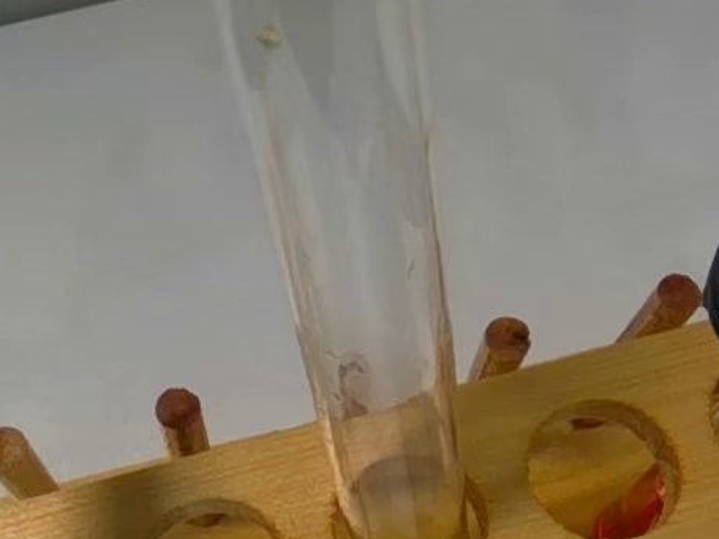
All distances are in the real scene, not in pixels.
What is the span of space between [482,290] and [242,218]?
0.221ft

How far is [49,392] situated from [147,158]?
7.5 centimetres

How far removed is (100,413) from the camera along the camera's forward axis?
0.25 meters

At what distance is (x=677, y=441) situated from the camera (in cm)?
15.7

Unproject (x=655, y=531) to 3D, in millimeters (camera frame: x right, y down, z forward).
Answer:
(42, 38, 151)

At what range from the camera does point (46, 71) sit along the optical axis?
304 mm

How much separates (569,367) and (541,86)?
0.16 m

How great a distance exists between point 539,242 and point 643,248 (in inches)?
1.05

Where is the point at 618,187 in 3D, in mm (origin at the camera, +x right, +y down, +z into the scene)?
(69, -22, 286)

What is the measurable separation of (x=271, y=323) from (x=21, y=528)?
0.12 metres

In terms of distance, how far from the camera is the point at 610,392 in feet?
0.53

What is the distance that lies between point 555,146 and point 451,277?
0.05m

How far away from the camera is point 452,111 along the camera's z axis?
0.30 meters

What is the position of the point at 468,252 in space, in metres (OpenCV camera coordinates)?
(0.028, -0.004, 0.276)

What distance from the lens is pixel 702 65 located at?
0.31 m

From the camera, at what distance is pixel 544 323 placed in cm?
26.4

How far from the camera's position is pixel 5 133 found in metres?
0.29

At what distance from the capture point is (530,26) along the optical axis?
12.38 inches
